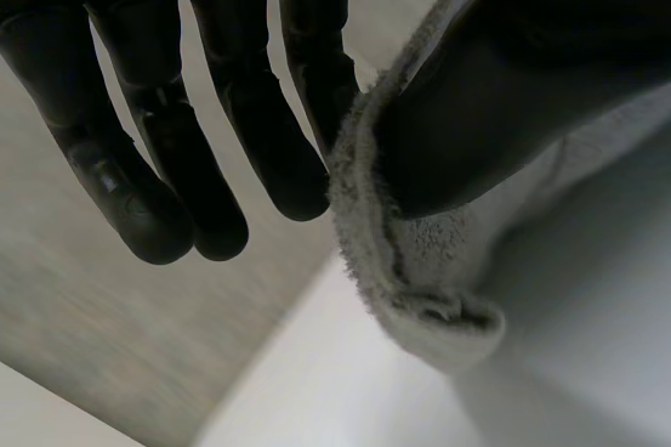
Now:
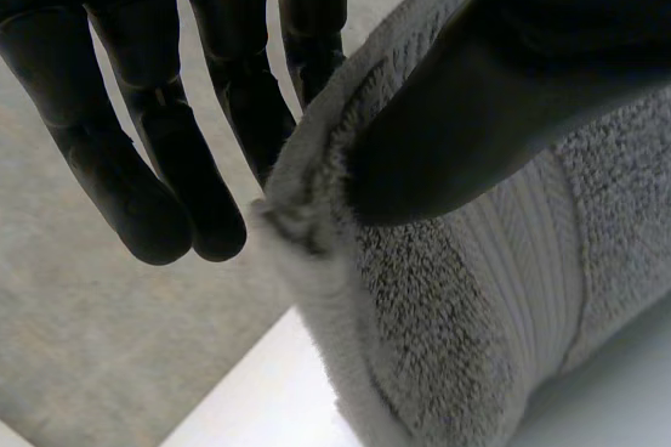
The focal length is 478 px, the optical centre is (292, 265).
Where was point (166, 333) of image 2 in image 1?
[211, 291]
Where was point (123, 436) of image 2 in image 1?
[183, 400]
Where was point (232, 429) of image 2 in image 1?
[288, 387]
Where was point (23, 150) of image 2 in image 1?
[29, 117]
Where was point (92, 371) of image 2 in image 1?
[142, 338]
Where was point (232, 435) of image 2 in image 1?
[288, 394]
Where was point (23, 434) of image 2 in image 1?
[86, 407]
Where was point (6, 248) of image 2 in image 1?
[33, 224]
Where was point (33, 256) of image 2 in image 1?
[61, 229]
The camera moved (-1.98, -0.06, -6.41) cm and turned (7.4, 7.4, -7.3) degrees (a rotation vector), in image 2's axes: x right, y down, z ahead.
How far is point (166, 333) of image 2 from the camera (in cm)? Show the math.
Match in image 1: (211, 291)
Lens distortion: small
Without the rotation = (211, 291) rotated by (-7.4, -7.4, 7.3) degrees = (137, 340)
Shift in x = 137 − 166 = -29 px
Pixels from centre = 137 − 292 = -155 px
Depth = (focal length × move right − pixels from centre × move ahead) ÷ shift = (478 × (-1.98) − (-155) × (-6.41)) ÷ (-29) = (-946.44 − 993.55) ÷ (-29) = -1939.99 ÷ (-29) = 66.9 cm
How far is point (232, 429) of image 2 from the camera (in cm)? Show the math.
Match in image 1: (288, 387)
Lens distortion: small
Without the rotation = (288, 387) rotated by (-7.4, -7.4, 7.3) degrees = (204, 452)
Shift in x = 204 − 232 = -28 px
Pixels from centre = 204 − 292 = -88 px
Depth = (focal length × move right − pixels from centre × move ahead) ÷ shift = (478 × (-1.98) − (-88) × (-6.41)) ÷ (-28) = (-946.44 − 564.08) ÷ (-28) = -1510.52 ÷ (-28) = 53.9 cm
